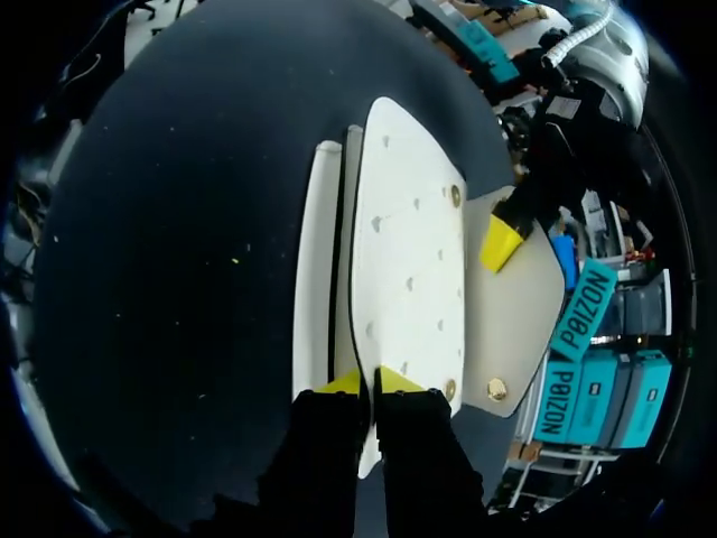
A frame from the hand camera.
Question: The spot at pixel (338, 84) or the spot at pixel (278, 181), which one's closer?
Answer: spot at pixel (278, 181)

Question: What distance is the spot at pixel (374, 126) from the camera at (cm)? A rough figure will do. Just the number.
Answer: 12

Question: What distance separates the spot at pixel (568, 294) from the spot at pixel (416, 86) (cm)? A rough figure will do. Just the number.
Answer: 82

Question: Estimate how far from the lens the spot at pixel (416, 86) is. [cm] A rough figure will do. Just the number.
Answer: 24

